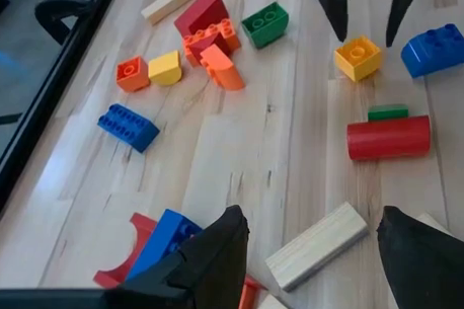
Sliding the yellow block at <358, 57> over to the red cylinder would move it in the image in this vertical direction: down.
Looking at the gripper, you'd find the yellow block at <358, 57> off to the right in this shot.
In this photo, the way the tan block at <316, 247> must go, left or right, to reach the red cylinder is right.
